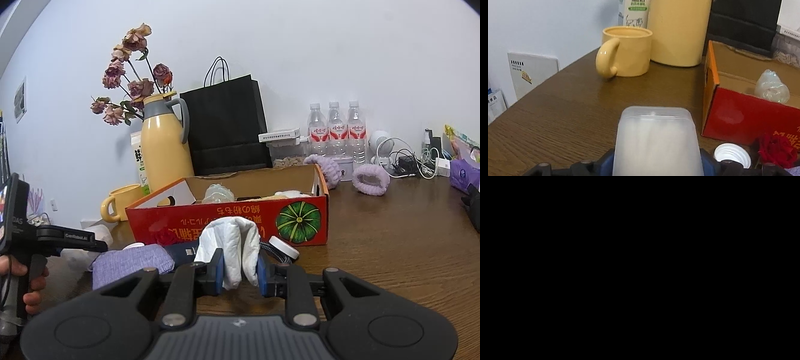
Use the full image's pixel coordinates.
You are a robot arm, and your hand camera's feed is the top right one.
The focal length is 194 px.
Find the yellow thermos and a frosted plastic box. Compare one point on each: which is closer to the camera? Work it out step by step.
Yellow thermos: pixel (681, 2), depth ≈ 35.1 cm
Frosted plastic box: pixel (657, 152), depth ≈ 11.5 cm
Comparison: 11.5 < 35.1
Closer: frosted plastic box
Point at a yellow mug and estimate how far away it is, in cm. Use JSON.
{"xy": [625, 51], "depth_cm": 32.3}
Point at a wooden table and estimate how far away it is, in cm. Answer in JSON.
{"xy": [555, 119], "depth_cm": 23.0}
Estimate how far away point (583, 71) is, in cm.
35.7
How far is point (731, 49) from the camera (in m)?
0.378
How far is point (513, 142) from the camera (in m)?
0.182
